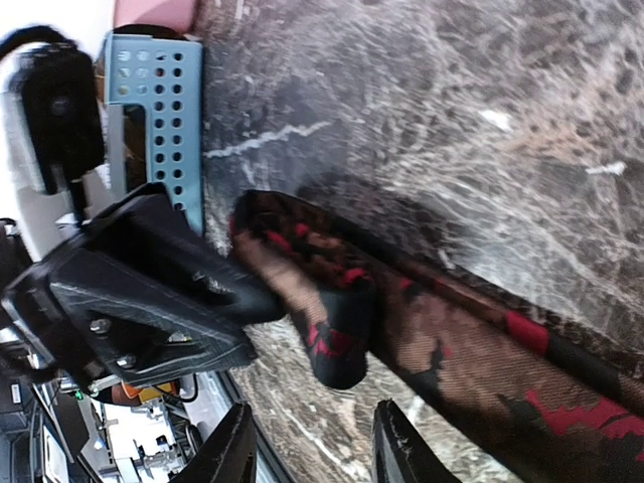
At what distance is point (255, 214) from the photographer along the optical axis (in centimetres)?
13.5

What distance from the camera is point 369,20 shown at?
0.326 feet

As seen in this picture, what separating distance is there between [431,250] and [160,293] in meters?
0.087

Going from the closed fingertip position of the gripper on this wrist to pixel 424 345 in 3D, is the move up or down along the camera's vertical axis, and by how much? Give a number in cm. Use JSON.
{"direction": "up", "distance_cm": 2.5}

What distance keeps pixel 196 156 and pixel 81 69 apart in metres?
0.191

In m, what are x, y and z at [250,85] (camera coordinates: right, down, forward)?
(-0.037, -0.092, 0.187)

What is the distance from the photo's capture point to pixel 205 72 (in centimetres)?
25.8

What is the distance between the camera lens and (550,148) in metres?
0.061

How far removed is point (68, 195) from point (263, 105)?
0.108 meters

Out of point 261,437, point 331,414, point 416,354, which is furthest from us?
point 261,437

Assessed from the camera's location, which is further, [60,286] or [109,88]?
[109,88]

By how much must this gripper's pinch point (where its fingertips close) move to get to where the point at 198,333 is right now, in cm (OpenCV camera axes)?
(-3.8, -2.1, 1.5)

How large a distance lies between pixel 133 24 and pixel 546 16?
0.312 m

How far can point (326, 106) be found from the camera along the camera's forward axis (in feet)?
0.419

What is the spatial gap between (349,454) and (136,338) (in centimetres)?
11.4

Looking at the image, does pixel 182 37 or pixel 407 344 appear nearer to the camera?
pixel 407 344

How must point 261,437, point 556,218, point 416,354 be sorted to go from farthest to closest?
point 261,437 > point 416,354 > point 556,218

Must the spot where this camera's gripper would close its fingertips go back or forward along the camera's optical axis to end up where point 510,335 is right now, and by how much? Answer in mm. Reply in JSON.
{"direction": "back", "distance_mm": 23}

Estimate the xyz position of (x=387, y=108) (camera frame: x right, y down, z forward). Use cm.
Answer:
(2.4, -4.2, 10.1)

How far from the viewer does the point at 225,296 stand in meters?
0.110

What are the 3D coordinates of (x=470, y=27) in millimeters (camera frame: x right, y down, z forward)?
(41, -55, 70)

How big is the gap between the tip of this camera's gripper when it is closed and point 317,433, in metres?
0.099

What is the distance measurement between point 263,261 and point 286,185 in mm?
62

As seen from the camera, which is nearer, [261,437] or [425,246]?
[425,246]

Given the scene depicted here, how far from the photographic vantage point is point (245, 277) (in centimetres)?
10.8

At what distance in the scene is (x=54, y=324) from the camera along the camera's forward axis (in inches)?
4.29

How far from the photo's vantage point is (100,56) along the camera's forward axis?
228 millimetres
